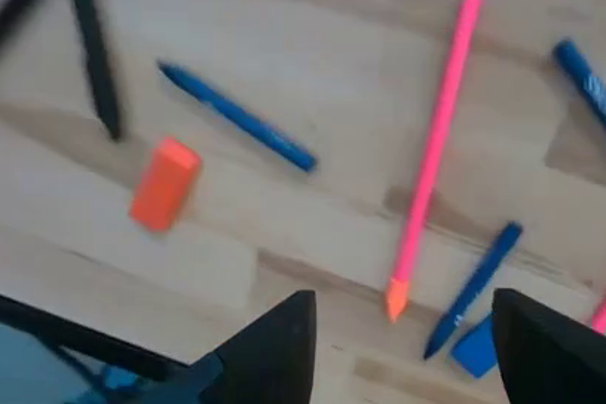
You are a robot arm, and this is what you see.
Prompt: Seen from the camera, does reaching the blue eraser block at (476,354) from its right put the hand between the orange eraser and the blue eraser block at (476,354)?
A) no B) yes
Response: A) no

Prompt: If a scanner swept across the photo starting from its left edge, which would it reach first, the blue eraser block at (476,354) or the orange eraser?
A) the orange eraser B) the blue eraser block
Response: A) the orange eraser

